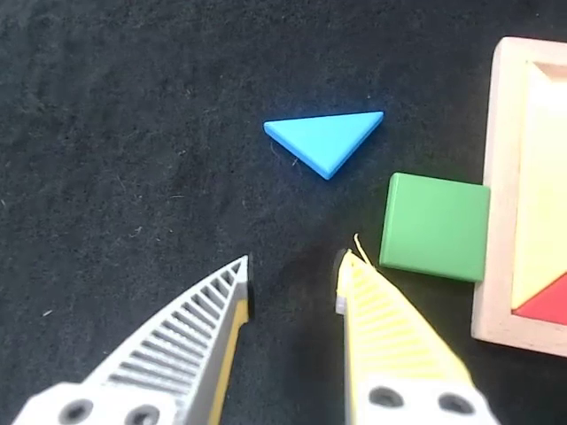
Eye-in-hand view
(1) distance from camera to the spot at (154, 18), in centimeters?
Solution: 18.9 centimetres.
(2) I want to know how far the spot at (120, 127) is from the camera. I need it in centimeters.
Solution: 17.7 centimetres.
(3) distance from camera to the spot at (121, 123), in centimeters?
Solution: 17.7 centimetres.
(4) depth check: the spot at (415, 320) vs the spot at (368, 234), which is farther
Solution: The spot at (368, 234).
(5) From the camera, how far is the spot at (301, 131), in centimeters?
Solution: 16.2 centimetres.
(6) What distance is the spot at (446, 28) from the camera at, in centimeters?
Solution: 17.3 centimetres.
